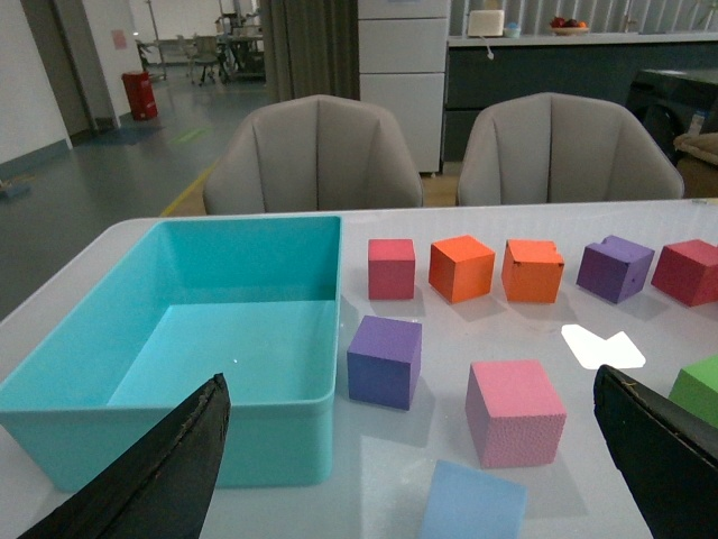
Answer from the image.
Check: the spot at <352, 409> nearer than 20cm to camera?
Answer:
No
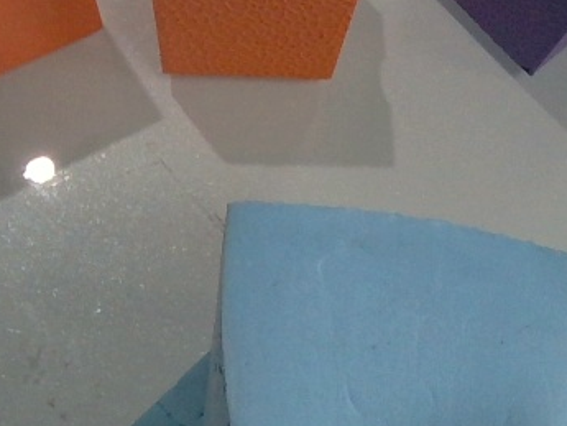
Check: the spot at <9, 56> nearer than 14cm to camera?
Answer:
No
